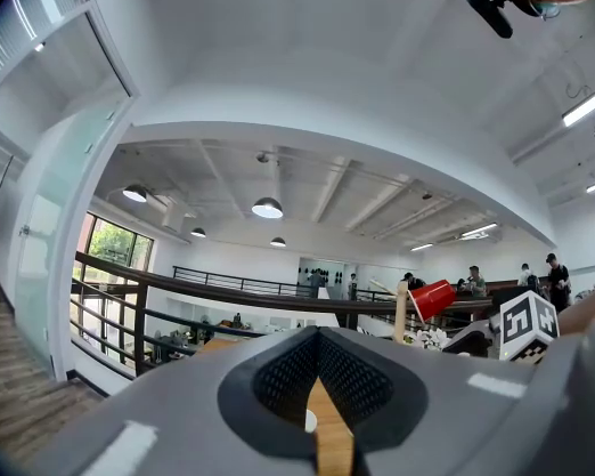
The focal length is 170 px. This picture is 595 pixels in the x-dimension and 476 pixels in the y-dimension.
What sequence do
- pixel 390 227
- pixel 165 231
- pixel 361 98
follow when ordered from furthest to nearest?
1. pixel 390 227
2. pixel 165 231
3. pixel 361 98

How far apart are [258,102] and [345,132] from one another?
76.9 centimetres

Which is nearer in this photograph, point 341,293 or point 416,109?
point 416,109

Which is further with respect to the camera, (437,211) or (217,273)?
(217,273)

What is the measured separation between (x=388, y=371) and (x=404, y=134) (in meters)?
1.825

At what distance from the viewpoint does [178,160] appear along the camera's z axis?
359.1 centimetres

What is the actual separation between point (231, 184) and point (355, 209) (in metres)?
3.894

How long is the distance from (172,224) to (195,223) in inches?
104.20

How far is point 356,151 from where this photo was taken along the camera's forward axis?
1.251 m

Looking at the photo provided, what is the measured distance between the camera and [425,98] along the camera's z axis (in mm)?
1470

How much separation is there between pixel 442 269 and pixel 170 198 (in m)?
8.938

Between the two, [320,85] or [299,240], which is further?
[299,240]

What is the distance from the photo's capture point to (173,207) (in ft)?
12.317

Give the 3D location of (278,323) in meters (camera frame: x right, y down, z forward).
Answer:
(-0.779, 3.314, 6.250)

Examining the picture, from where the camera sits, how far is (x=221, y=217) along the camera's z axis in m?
6.441

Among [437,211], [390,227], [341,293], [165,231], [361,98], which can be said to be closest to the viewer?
[361,98]

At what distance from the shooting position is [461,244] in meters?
4.755

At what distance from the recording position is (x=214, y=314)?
20.243ft

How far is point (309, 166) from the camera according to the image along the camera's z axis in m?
3.772

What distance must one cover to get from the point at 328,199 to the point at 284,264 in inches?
120.08

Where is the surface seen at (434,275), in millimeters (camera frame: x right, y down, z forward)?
(5362, 1462, 5427)

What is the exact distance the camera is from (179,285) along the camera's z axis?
89.6cm

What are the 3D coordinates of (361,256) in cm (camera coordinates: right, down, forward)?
(254.8, 72.0, 647.9)
